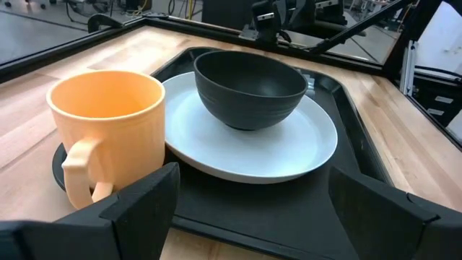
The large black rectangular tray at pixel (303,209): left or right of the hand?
Right.
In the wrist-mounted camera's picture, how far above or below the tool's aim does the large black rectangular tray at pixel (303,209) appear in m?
Down: 0.120 m.
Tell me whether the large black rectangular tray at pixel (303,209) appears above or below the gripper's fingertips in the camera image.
Below.
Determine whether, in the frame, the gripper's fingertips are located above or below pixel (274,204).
Above.
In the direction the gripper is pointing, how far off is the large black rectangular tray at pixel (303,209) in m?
0.126 m.
